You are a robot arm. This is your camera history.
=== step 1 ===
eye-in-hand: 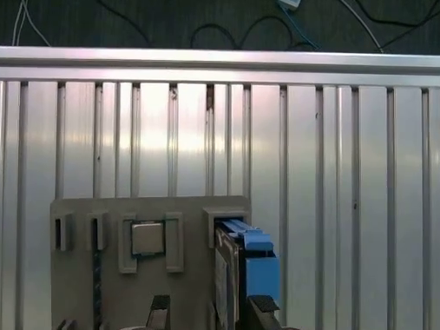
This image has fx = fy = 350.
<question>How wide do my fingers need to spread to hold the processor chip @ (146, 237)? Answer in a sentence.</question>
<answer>The true width of the processor chip @ (146, 237) is 3.1 centimetres.</answer>
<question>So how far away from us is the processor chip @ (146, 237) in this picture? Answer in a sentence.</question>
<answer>The depth of the processor chip @ (146, 237) is 34.8 centimetres.</answer>
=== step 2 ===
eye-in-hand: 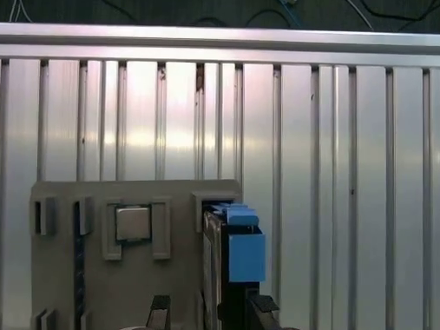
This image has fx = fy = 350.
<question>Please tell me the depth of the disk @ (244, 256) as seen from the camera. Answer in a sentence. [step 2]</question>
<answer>The disk @ (244, 256) is at a depth of 19.0 centimetres.</answer>
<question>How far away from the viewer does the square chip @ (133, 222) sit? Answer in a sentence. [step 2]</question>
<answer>The range from the camera to the square chip @ (133, 222) is 33.1 centimetres.</answer>
